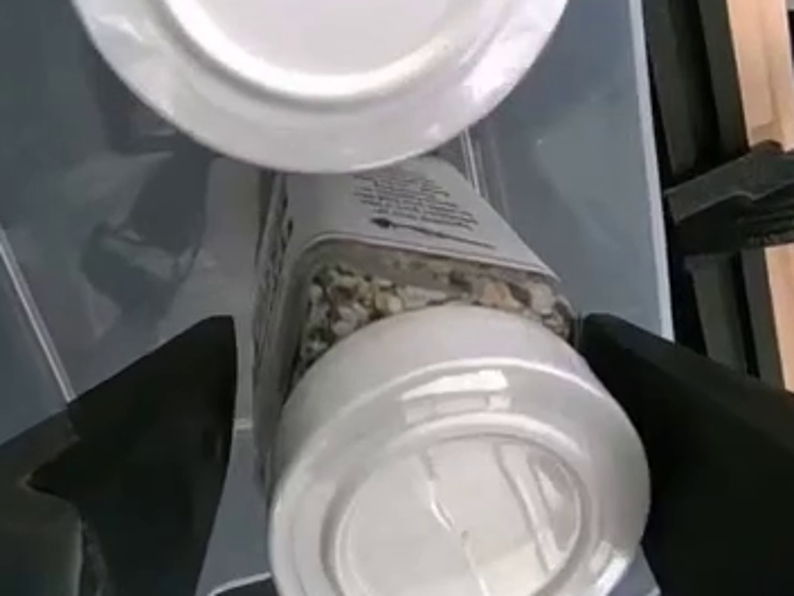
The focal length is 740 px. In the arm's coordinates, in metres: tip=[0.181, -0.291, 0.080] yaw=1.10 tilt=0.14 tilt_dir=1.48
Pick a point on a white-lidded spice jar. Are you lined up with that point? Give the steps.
White-lidded spice jar: at (455, 464)
Spot straight below the gripper: (421, 355)
Gap right in the picture ≈ -0.005 m, ignoring height (the point only appears right of the landing spot because of the viewpoint)
Gap up in the picture ≈ 0.007 m, ignoring height (the point only appears below the landing spot because of the viewpoint)
Picture right, in the arm's axes = (cos(yaw), sin(yaw)) = (cos(1.10), sin(1.10)) = (0.454, 0.891)
Picture up, in the arm's axes = (-sin(yaw), cos(yaw)) = (-0.891, 0.454)
Move = gap right × picture right + gap up × picture up = -0.005 × (0.454, 0.891) + 0.007 × (-0.891, 0.454) = (-0.009, -0.001) m
New position = tip + move = (0.181, -0.291) + (-0.009, -0.001) = (0.172, -0.292) m
Distance to move = √((-0.009)² + (-0.001)²) = 0.009 m
Lined up (within 0.02 m)? 0.009 < 0.02, so yes
